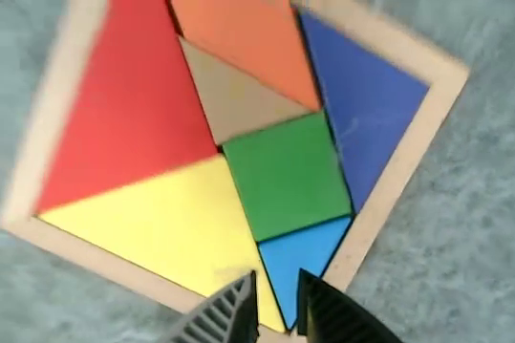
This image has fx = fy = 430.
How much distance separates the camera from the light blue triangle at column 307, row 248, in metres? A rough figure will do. Looks like 0.15 m.
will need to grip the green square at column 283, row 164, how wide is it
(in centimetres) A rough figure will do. I'd estimate 3 cm.
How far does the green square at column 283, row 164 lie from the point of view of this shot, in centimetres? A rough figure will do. The camera is 14 cm from the green square at column 283, row 164.
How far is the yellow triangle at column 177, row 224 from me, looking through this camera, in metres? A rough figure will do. Close to 0.15 m.
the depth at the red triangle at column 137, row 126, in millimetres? 142 mm from the camera.
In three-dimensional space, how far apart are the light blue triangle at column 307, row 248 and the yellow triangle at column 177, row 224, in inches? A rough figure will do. Somewhere around 2 in.
